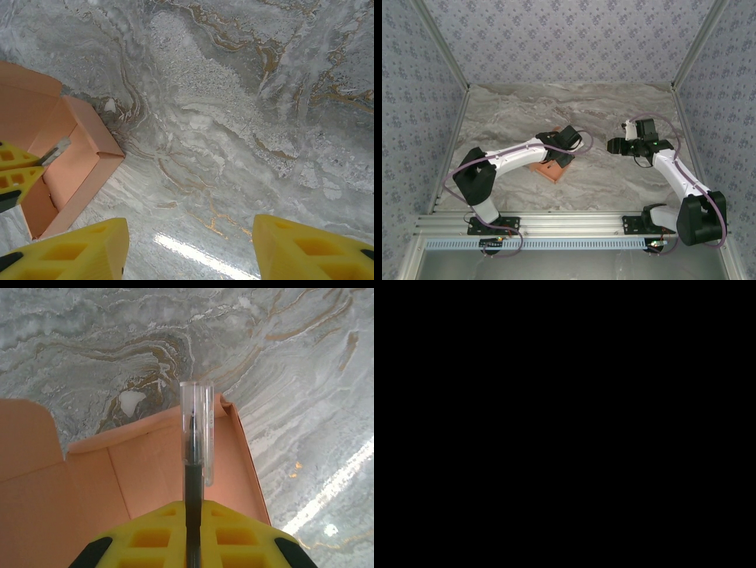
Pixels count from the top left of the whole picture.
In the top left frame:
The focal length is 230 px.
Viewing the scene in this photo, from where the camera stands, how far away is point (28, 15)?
436 mm

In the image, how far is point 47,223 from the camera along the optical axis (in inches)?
11.71

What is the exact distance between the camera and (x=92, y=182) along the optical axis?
26.1 centimetres

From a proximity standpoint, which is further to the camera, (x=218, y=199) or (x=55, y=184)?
(x=55, y=184)

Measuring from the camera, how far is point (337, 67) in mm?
176

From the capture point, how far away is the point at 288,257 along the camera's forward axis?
0.06 metres

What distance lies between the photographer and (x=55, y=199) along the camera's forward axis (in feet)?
1.08

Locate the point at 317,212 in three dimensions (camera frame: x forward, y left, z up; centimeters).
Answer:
(17.2, -9.8, -5.5)

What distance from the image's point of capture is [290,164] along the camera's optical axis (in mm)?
185

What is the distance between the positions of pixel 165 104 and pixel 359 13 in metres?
0.18

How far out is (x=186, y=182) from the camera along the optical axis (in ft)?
0.75

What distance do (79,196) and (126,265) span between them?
3.73 inches

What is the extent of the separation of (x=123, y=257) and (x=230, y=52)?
0.651ft

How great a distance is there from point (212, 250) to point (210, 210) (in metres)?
0.04

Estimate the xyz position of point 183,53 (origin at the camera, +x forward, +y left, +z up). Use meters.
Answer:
(0.248, 0.004, 0.095)

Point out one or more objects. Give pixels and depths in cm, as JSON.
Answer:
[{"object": "box", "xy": [76, 158], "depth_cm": 31.6}]

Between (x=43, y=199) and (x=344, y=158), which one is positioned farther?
(x=43, y=199)

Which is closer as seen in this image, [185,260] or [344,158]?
[344,158]
